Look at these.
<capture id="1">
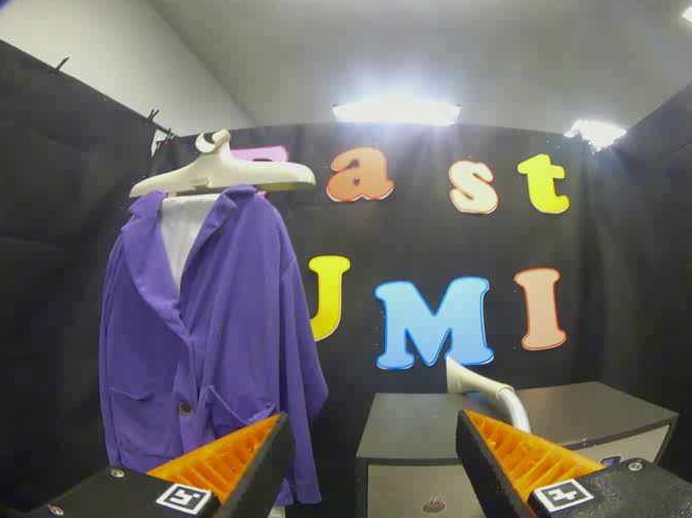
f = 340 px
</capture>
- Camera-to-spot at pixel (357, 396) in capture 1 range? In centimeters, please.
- About 92.7cm.
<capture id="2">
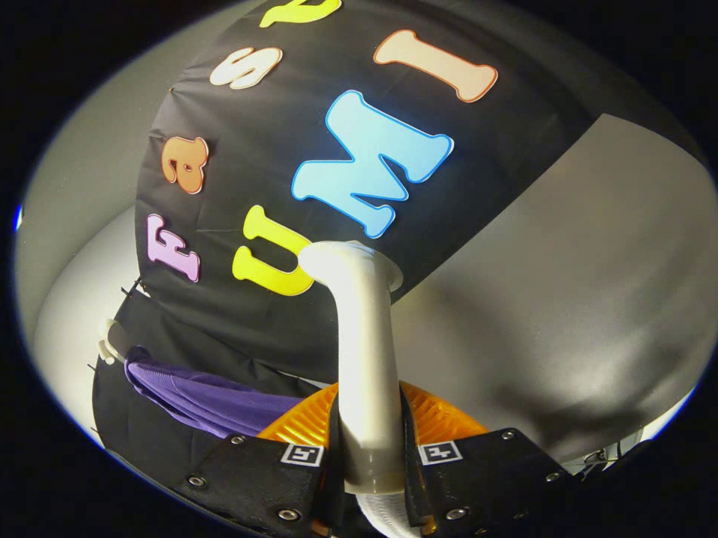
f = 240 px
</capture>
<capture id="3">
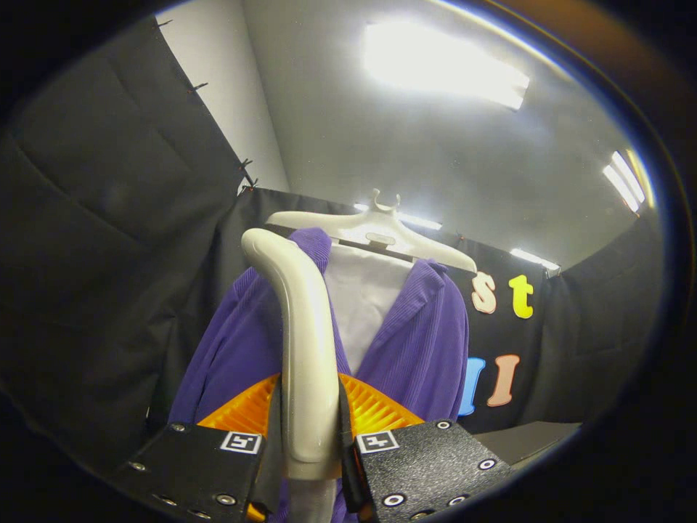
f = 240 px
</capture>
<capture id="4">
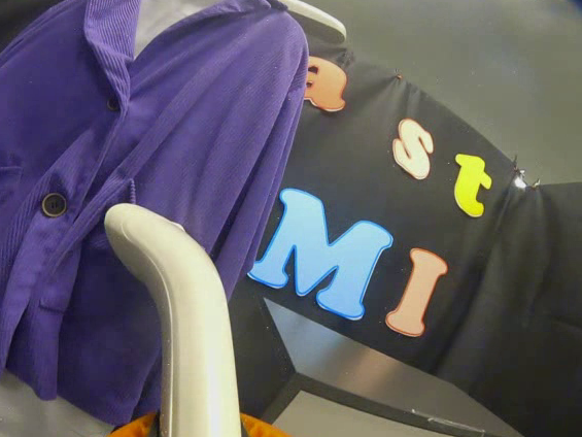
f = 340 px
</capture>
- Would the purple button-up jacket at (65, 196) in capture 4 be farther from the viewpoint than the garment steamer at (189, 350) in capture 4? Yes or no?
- Yes.
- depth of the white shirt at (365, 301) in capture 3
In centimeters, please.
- About 32.1cm.
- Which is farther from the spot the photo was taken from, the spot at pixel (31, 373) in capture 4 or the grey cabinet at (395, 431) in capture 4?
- The grey cabinet at (395, 431) in capture 4.
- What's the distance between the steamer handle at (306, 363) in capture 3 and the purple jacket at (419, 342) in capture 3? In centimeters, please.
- About 21.2cm.
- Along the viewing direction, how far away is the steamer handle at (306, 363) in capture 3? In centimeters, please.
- About 10.6cm.
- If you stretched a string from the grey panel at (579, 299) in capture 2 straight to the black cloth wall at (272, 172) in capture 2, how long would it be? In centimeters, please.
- About 68.5cm.
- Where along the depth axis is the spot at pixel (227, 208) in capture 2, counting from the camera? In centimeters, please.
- About 66.5cm.
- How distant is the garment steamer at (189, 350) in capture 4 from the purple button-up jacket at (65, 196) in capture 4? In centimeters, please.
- About 20.9cm.
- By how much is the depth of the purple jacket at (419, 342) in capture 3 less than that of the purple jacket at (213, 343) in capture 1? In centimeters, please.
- 17.8cm.
